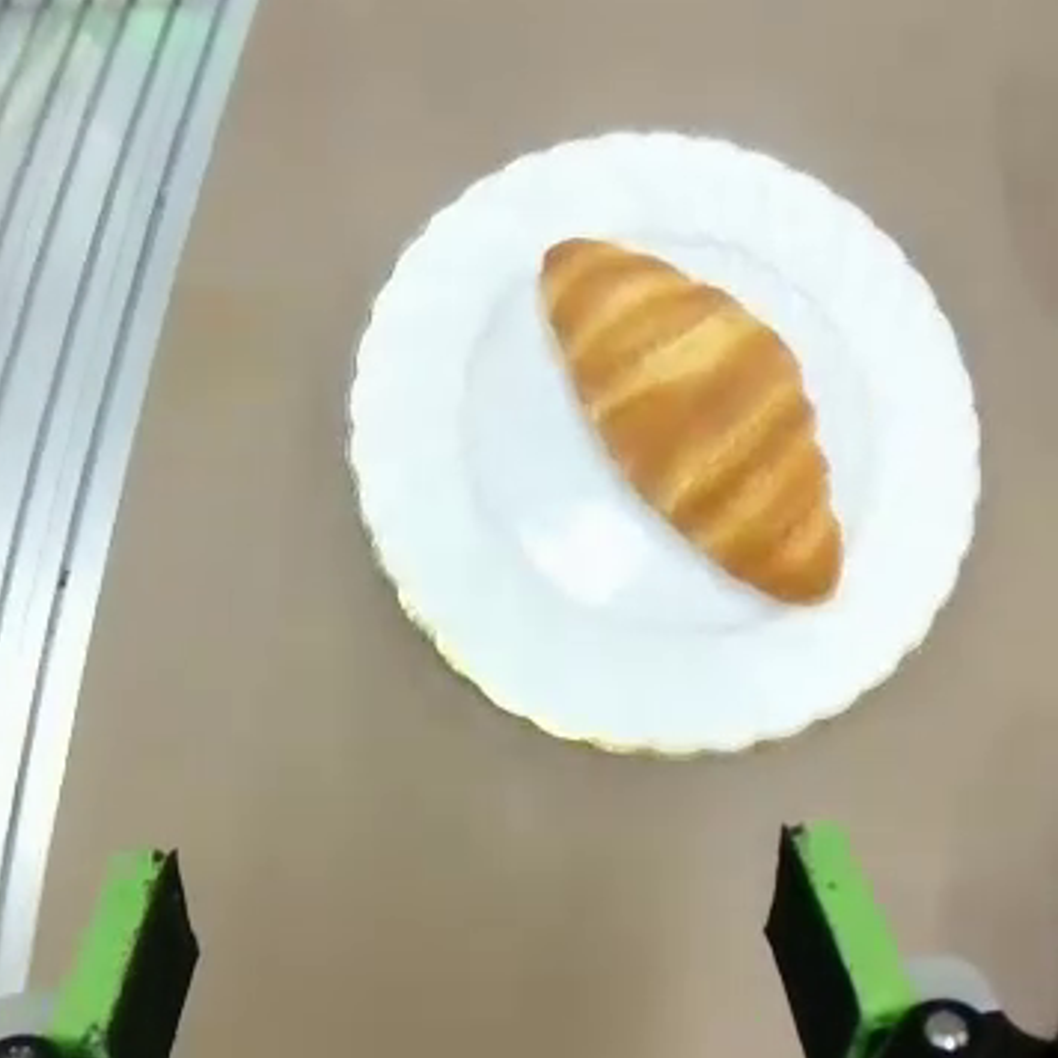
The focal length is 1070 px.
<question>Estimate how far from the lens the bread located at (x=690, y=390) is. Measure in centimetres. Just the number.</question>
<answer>31.9</answer>
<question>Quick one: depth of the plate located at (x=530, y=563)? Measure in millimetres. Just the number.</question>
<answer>351</answer>
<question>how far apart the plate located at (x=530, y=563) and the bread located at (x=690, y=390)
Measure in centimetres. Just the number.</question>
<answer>7.8</answer>
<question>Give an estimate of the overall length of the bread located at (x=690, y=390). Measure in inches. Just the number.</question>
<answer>5.6</answer>
